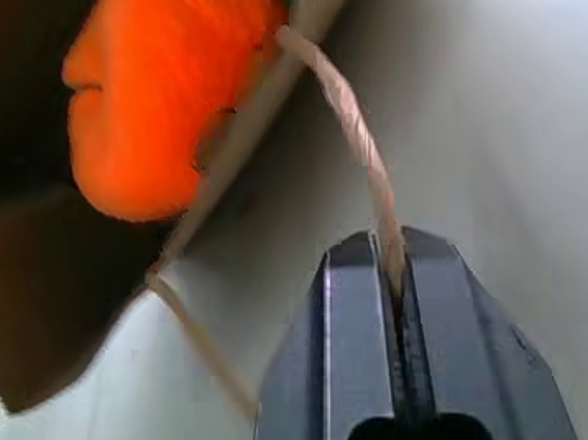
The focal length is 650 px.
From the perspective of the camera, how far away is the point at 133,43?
0.180m

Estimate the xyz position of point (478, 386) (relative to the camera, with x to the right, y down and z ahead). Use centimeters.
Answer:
(1.8, 1.6, 6.2)

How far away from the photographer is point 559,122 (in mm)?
148

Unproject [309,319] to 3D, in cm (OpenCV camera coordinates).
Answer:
(0.2, 1.1, 7.2)

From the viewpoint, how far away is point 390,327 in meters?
0.070

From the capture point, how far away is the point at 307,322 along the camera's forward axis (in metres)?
0.071

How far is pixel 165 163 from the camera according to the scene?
19.0 centimetres

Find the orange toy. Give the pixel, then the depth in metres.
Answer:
[169, 61], 0.180 metres

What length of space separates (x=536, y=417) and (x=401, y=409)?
0.013 metres

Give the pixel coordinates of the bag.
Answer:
(12, 293)

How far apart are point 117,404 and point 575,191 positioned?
0.225 metres

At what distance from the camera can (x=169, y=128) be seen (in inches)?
7.32

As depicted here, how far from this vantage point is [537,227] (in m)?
0.143

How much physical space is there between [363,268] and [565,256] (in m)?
0.076

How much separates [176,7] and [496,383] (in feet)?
0.483

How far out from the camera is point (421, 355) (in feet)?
0.215
